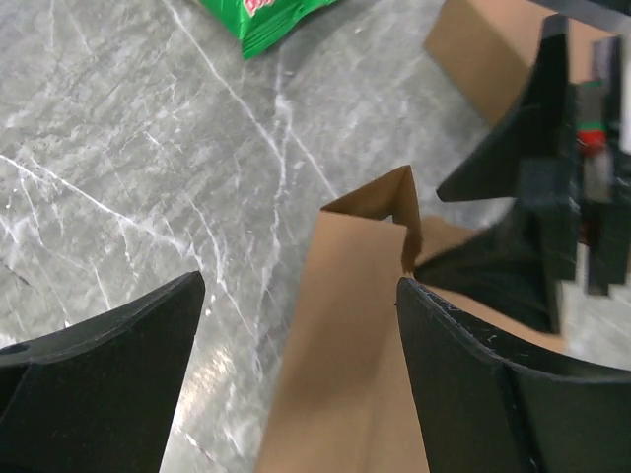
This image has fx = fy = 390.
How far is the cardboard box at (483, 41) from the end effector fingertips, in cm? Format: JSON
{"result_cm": 25.6}
